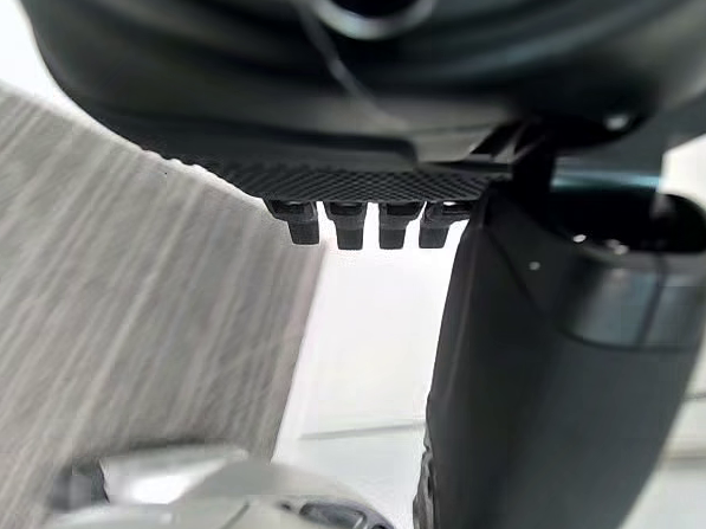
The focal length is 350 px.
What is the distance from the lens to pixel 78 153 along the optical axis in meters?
0.634

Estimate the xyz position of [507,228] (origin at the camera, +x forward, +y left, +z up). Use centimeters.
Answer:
(5.1, -2.3, 0.5)

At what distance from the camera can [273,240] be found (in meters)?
0.746

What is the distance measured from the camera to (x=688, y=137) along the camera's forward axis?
0.142ft

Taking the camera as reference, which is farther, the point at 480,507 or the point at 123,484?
the point at 123,484

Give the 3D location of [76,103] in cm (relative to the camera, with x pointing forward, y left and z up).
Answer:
(5.4, 4.0, 2.3)

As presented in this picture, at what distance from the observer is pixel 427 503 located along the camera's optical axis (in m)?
0.078

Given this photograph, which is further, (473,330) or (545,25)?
(473,330)

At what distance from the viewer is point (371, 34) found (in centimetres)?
4.1

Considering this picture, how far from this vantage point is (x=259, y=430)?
1.933ft

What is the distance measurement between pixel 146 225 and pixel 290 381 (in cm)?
37.1

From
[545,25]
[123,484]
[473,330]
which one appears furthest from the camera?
[123,484]

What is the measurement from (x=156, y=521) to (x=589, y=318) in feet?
0.860

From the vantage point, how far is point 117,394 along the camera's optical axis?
0.523m

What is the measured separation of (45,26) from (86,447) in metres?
0.612

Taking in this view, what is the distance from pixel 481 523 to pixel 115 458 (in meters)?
0.596

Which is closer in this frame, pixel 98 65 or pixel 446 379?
pixel 98 65

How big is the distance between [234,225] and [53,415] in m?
0.403

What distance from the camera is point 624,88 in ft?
0.136

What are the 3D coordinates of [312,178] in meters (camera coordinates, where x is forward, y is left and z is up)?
(0.076, 0.008, 0.018)

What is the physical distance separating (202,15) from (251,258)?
0.690 m

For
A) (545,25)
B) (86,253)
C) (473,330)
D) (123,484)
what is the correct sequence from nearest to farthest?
(545,25)
(473,330)
(123,484)
(86,253)

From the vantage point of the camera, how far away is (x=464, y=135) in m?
0.052
